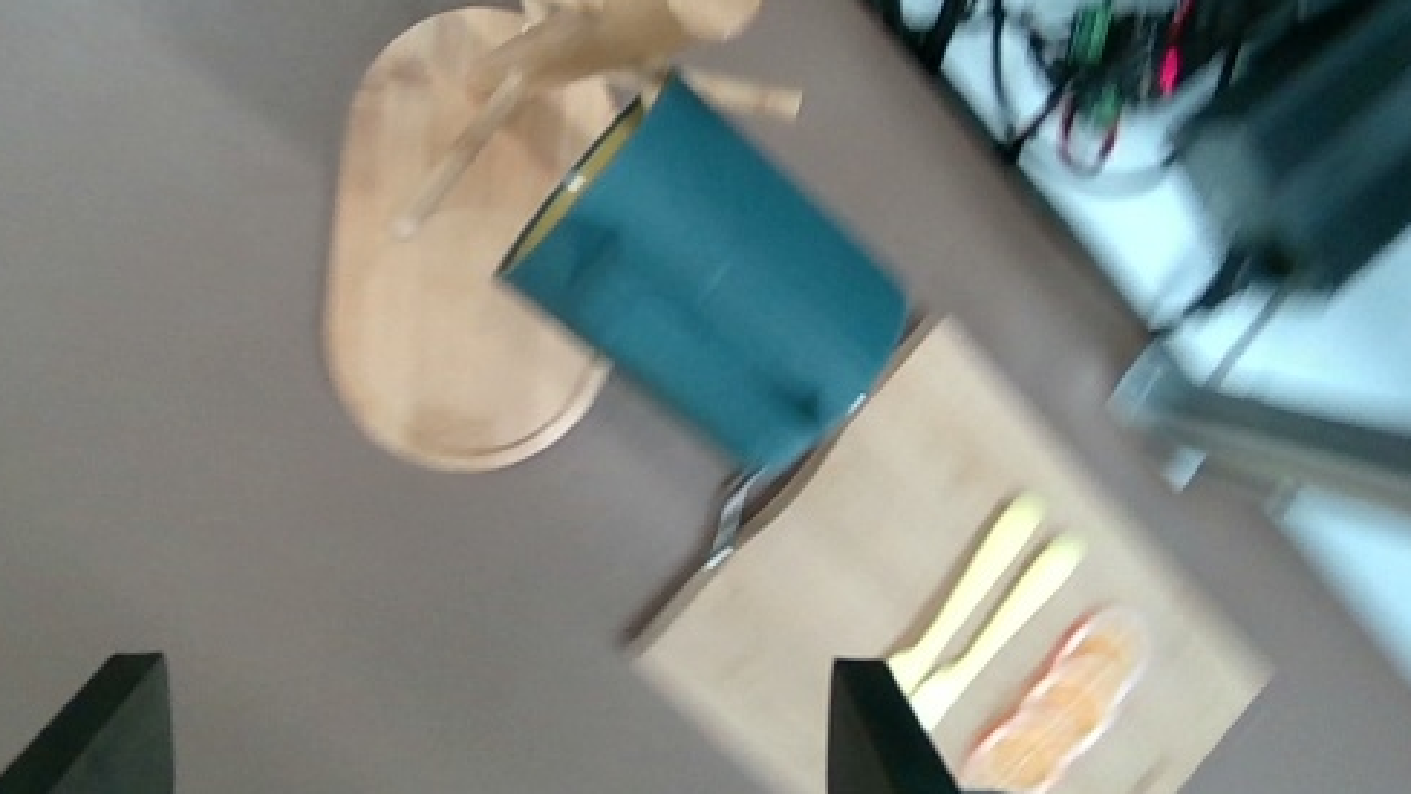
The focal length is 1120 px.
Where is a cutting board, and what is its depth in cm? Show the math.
Pixel: (448, 368)
Edges: (463, 469), (473, 10)
Apparent span = √((473 − 463)² + (469 − 10)²) = 459 px
True span ≈ 21.8 cm
Distance = focal length × true span ÷ apparent span = 1120 × 21.8 ÷ 459 = 53.2 cm
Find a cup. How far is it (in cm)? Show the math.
Pixel: (679, 252)
Edges: (636, 380), (798, 189)
Apparent span = √((798 − 636)² + (380 − 189)²) = 250 px
True span ≈ 7.0 cm
Distance = focal length × true span ÷ apparent span = 1120 × 7.0 ÷ 250 = 31.4 cm
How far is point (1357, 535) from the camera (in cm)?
71.0
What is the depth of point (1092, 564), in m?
0.63
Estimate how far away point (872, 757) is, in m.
0.13
